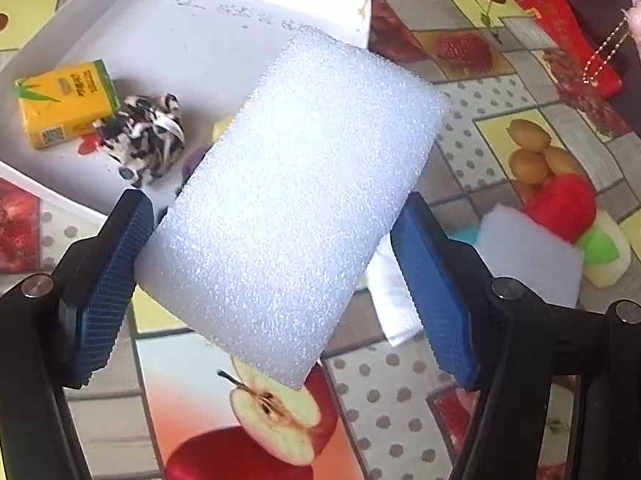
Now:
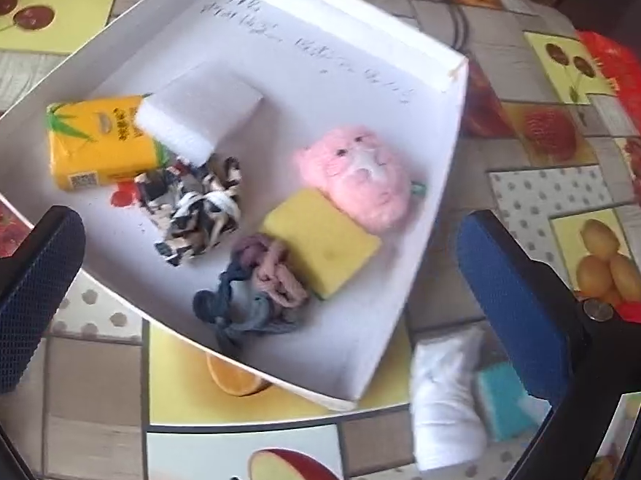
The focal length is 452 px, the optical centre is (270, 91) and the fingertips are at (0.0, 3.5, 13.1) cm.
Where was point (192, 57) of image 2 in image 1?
[131, 32]
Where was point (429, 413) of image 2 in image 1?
[387, 282]
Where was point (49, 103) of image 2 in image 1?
[16, 79]
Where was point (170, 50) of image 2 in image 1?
[111, 29]
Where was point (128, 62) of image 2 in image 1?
[77, 43]
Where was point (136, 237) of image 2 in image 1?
[103, 175]
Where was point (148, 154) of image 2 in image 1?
[103, 104]
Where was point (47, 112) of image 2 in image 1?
[15, 86]
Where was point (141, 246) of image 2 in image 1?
[109, 181]
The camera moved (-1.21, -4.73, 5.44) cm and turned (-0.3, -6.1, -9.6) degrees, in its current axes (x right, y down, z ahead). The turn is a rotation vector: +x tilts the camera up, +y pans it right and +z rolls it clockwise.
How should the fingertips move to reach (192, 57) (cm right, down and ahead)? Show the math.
In image 1: (131, 32)
Lens distortion: too large to triangulate
Depth by eye ≈ 35.7 cm
Right of the camera = (x - centre x) * depth / focal length = (192 - 270) * 35.7 / 452 = -6.2 cm
Down from the camera = (y - centre y) * depth / focal length = (57 - 91) * 35.7 / 452 = -2.7 cm
From the fingertips = (right, down, depth) - fingertips = (-6.2, -2.7, 35.7) - (0.0, 3.5, 13.1) = (-6.2, -6.2, 22.6) cm
Would the fingertips close on that exact spot? no
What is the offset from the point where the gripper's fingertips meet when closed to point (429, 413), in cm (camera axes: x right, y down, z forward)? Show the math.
In image 1: (387, 282)
Lens distortion: too large to triangulate
Depth by eye ≈ 18.2 cm
Right of the camera ≈ 8.4 cm
Down from the camera ≈ 17.0 cm
From the fingertips = (right, down, depth) - fingertips = (8.4, 17.0, 18.2) - (0.0, 3.5, 13.1) = (8.4, 13.5, 5.1) cm
Would the fingertips close on that exact spot? no
